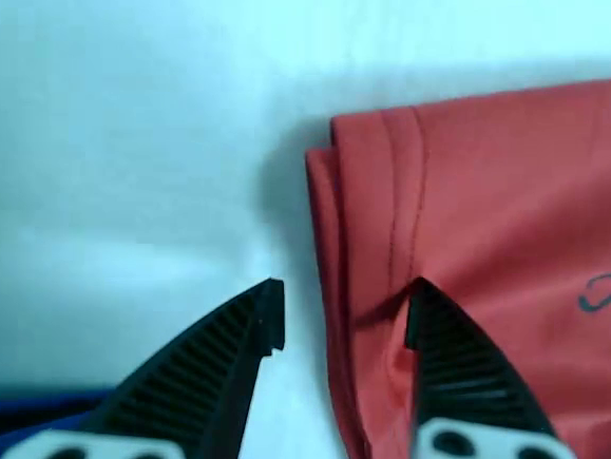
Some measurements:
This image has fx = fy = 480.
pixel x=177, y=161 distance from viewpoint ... 12.0 cm.
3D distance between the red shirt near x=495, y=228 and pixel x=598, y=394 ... 7.6 cm.
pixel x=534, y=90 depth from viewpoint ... 11.5 cm.
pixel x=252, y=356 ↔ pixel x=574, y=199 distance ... 9.2 cm.
